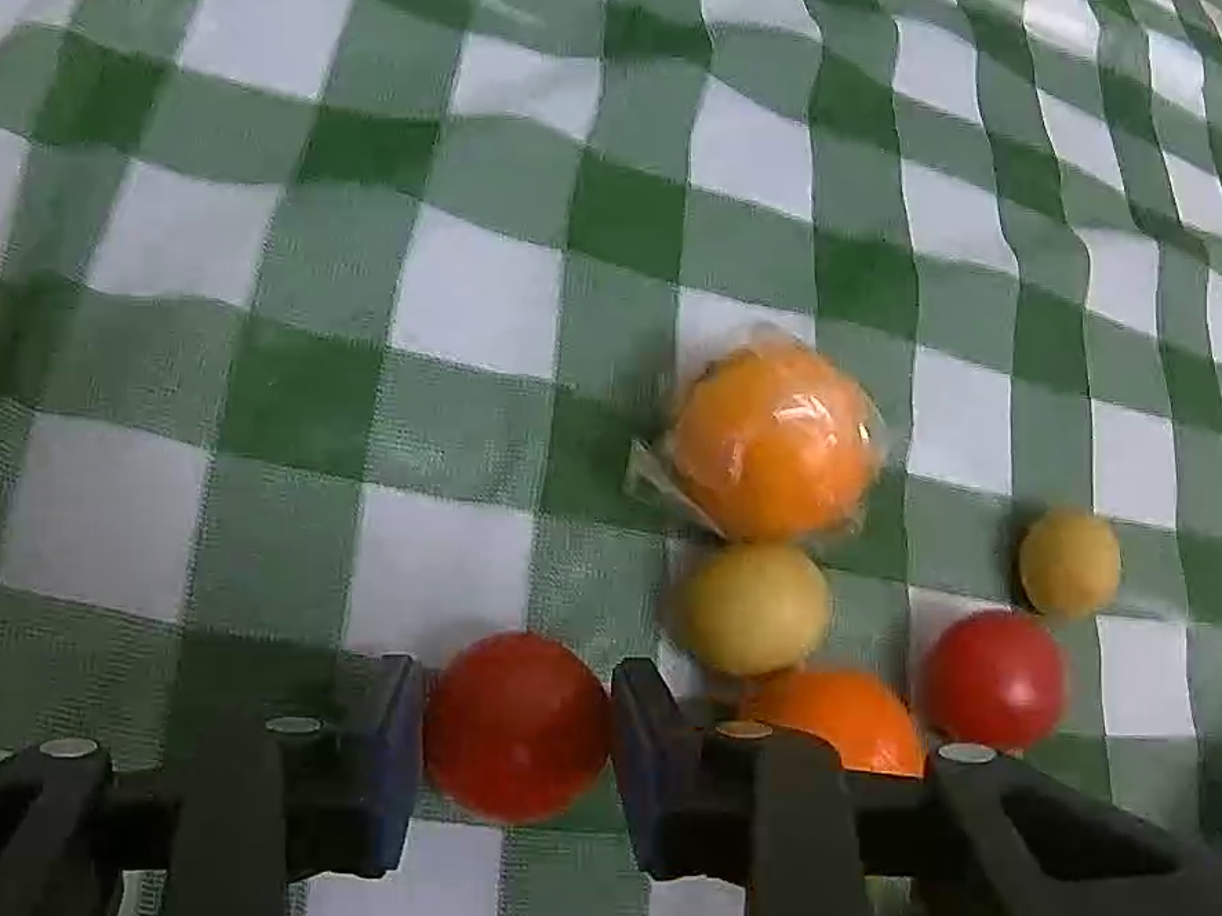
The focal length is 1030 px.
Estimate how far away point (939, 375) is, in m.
0.236
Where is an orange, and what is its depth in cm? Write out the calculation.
Location: (775, 455)
Edge pixels: (708, 371), (845, 520)
Apparent size = √((845 − 708)² + (520 − 371)²) = 202 px
Actual size ≈ 3.9 cm
Distance from the camera = focal length × actual size / apparent size = 1030 × 3.9 / 202 = 19.9 cm
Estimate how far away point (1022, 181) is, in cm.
27.0
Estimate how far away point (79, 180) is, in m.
0.187
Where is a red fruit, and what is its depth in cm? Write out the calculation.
Location: (516, 735)
Edge pixels: (459, 802), (573, 653)
Apparent size = √((573 − 459)² + (802 − 653)²) = 188 px
Actual size ≈ 2.8 cm
Distance from the camera = focal length × actual size / apparent size = 1030 × 2.8 / 188 = 15.3 cm
